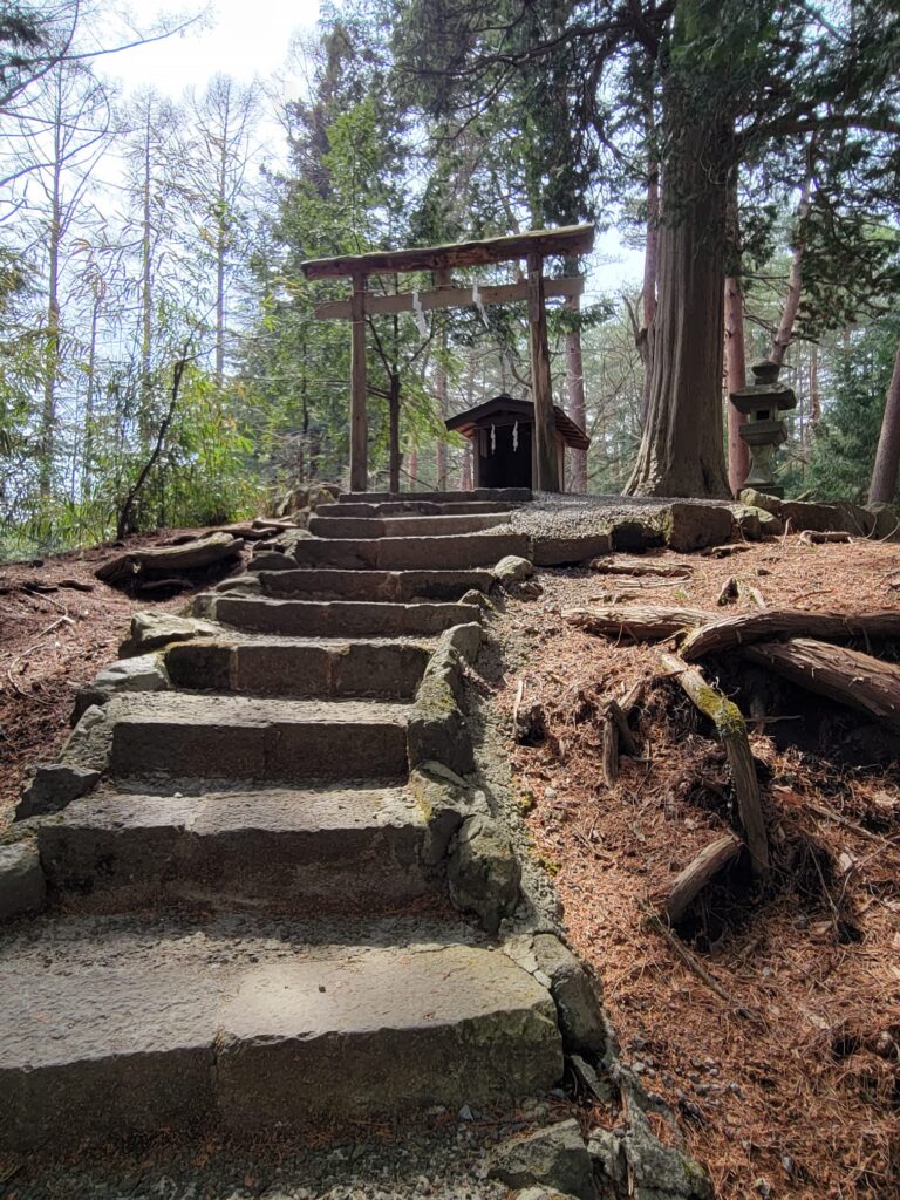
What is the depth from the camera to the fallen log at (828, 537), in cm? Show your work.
Edge pixels: (799, 537), (851, 539)
Physical span across the view ≈ 36.2 cm
Apparent span = √((851 − 799)² + (539 − 537)²) = 52 px
Focal length ≈ 660 px
Depth = focal length × physical span ÷ apparent span = 660 × 36.2 ÷ 52 = 459.5 cm
